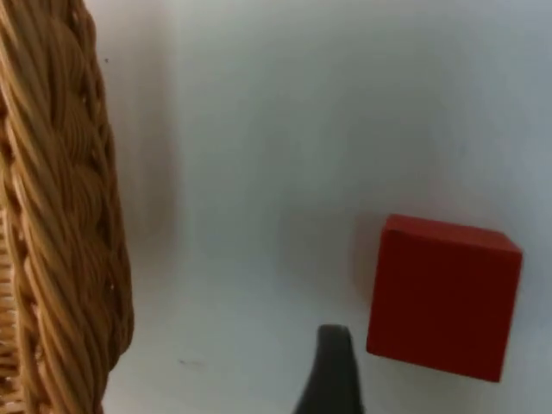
What's the 3D distance the spot at pixel 504,77 to the spot at pixel 520,345?
1: 11.7 cm
2: 7.3 cm
3: 18.7 cm
Answer: 1: 11.7 cm
depth from camera for the red cube seen at 444,294
1: 19.4 cm
2: 34.4 cm
Answer: 1: 19.4 cm
What distance is the spot at pixel 504,77 from the camera at?
1: 12.6 cm
2: 22.5 cm
Answer: 2: 22.5 cm
For this image, determine the depth of the spot at pixel 511,280.
1: 8.8 cm
2: 18.8 cm
Answer: 2: 18.8 cm
Distance of the spot at pixel 118,26 from the lens?
1: 7.7 cm
2: 14.4 cm
3: 50.5 cm
4: 26.9 cm
Answer: 4: 26.9 cm
